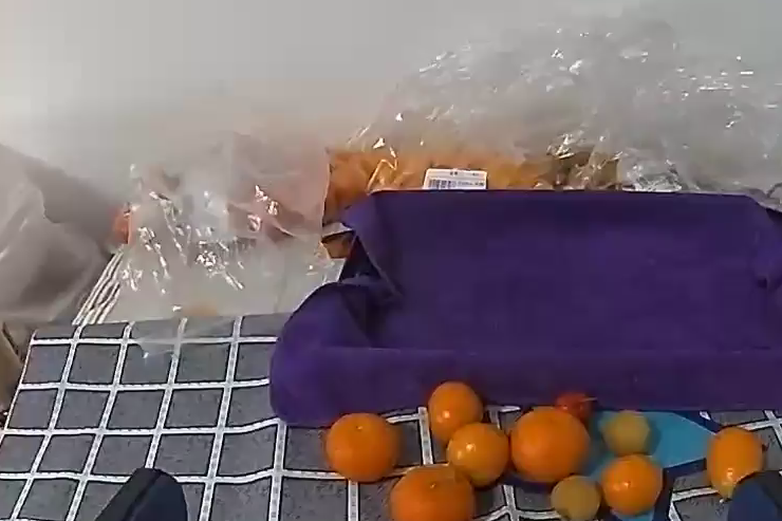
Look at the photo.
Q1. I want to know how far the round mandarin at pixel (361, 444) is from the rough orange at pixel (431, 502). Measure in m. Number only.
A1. 0.054

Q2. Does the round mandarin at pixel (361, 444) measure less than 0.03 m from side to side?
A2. no

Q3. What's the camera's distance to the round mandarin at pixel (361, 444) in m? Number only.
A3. 0.334

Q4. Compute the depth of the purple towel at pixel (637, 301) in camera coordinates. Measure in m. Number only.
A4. 0.458

